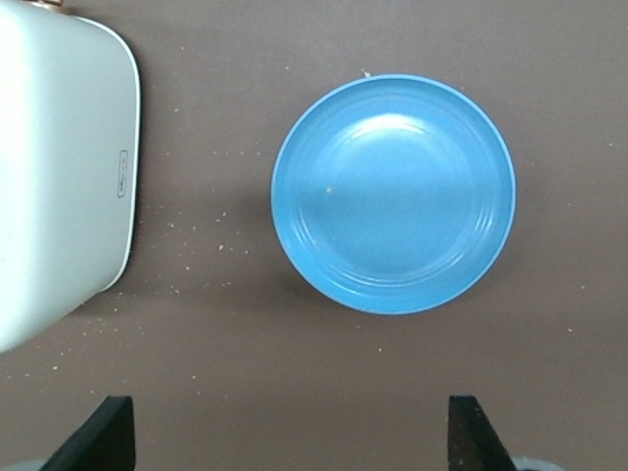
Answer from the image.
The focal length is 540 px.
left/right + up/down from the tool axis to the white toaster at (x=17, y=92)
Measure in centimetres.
16.2 to the left; 11.3 up

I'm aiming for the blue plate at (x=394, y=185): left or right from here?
right

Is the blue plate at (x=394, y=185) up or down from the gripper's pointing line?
up

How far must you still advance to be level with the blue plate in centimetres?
29.4

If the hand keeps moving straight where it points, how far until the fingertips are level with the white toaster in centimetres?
13.9

